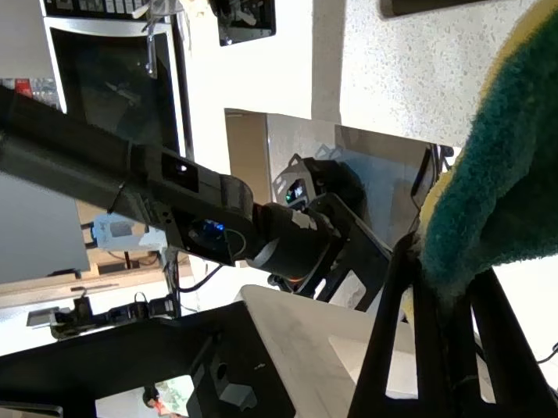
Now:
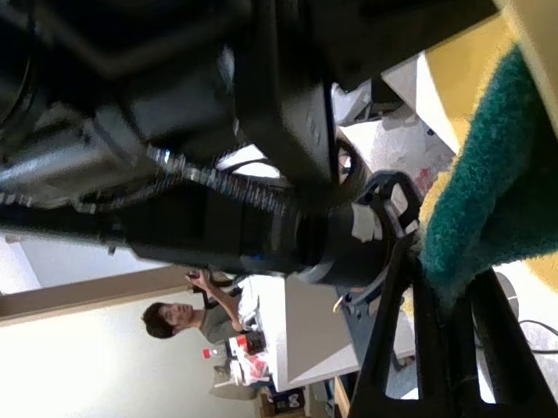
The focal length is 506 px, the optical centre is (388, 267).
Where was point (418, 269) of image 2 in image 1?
on the gripper
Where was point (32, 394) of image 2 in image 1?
out of view
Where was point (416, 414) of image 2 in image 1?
on the gripper
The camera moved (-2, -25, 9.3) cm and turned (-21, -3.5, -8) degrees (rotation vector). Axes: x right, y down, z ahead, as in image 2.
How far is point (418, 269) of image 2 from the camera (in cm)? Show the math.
Same point in image 1: it moves with the camera, so can't triangulate
Depth ≈ 11.1 cm
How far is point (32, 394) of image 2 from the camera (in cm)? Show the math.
Same point in image 1: out of view, so can't triangulate
Depth ≈ 347.6 cm
